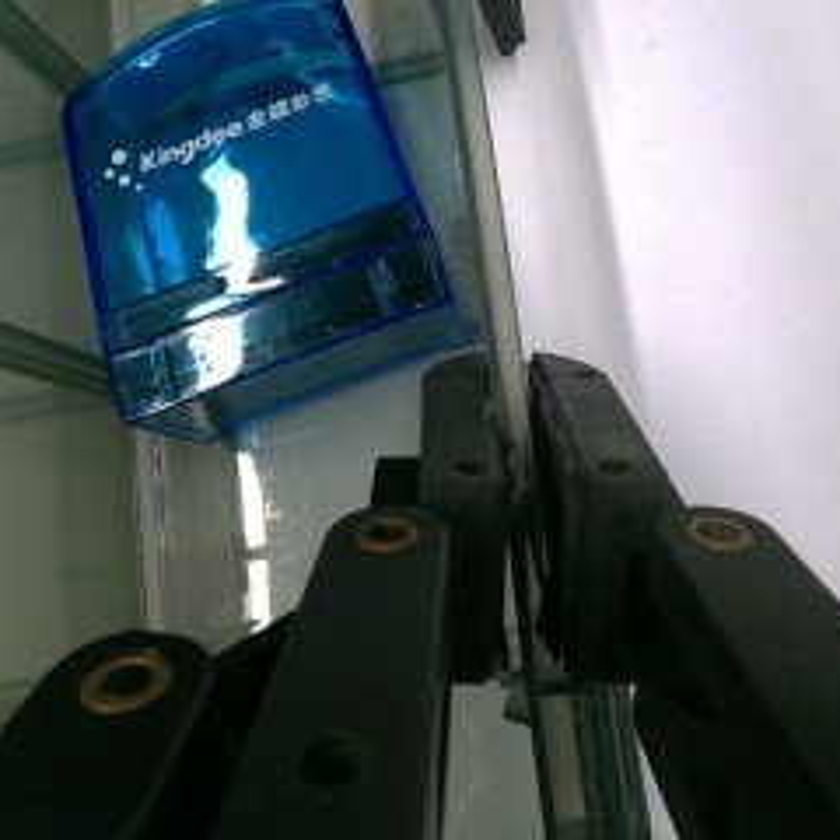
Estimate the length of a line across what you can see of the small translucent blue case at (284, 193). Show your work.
Actual size: about 4.8 cm
Edge pixels: (88, 268), (396, 151)
Size in pixels = sqrt((396 - 88)^2 + (268 - 151)^2) = 329 px
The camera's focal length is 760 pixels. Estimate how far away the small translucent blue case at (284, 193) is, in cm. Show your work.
Depth = focal length * actual size / size in pixels = 760 * 4.8 / 329 = 11.1 cm
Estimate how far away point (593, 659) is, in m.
0.078
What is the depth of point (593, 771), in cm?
7.6
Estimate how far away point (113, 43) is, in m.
0.139
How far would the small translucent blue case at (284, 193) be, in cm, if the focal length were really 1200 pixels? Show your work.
Depth = focal length * actual size / size in pixels = 1200 * 4.8 / 329 = 17.5 cm
